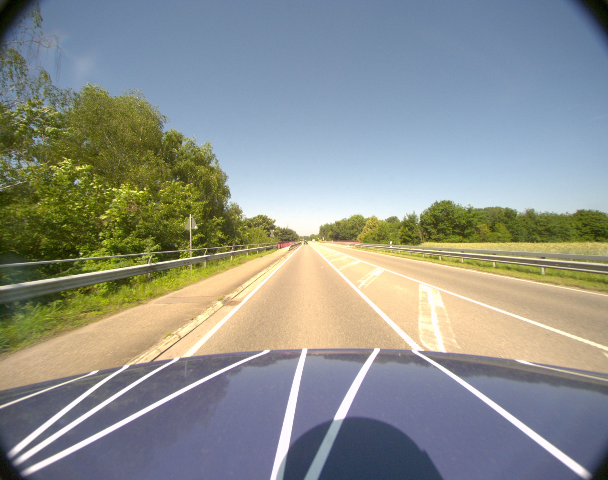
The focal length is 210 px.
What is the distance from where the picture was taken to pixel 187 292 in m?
6.96

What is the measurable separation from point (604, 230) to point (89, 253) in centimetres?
9811

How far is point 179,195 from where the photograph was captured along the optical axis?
12.3 meters

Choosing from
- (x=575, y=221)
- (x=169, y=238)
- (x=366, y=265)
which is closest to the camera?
(x=169, y=238)

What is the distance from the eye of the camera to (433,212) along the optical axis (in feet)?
142

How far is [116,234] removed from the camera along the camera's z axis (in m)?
8.26

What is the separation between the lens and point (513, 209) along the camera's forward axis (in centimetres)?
4802

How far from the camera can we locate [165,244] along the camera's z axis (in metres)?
10.7

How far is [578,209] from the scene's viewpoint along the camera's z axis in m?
61.8

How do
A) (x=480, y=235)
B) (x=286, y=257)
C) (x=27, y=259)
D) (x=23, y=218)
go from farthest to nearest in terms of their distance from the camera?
(x=480, y=235) → (x=286, y=257) → (x=27, y=259) → (x=23, y=218)

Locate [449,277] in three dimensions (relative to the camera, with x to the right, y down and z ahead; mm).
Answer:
(5835, 1425, 8647)

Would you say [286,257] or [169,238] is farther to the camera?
[286,257]

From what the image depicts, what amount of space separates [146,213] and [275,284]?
8.05 m

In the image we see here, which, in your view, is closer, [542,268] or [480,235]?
[542,268]

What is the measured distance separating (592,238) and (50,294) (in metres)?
98.8

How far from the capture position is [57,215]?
6.82 m

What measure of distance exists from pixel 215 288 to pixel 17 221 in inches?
224

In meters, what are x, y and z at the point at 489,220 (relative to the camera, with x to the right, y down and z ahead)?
(46.85, -5.67, 54.40)

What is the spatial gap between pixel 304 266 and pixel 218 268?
5.01 metres

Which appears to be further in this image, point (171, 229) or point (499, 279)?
point (171, 229)

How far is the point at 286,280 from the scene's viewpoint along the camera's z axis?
8920 millimetres

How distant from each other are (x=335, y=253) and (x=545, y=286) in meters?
18.7

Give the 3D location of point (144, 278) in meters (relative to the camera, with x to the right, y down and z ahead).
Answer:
(-5.19, 1.15, 6.90)
